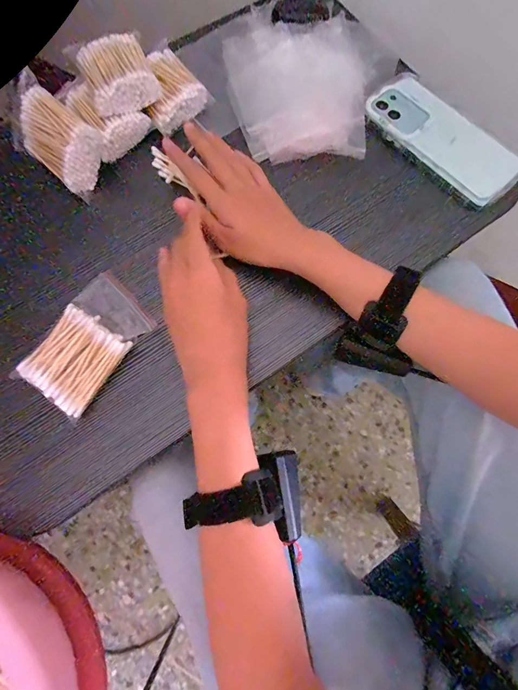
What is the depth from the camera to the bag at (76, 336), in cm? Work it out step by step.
Edge pixels: (129, 292), (44, 396)
Actual size across the view: about 11.6 cm
Size in the image = sqrt((129 - 44)^2 + (396 - 292)^2) = 134 px
Focal length: about 330 px
Depth = focal length * actual size / size in the image = 330 * 11.6 / 134 = 28.6 cm
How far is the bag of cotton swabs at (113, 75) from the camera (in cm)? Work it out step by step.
Edge pixels: (103, 36), (138, 110)
Actual size across the view: about 8.0 cm
Size in the image = sqrt((138 - 103)^2 + (110 - 36)^2) = 82 px
Depth = focal length * actual size / size in the image = 330 * 8.0 / 82 = 32.2 cm
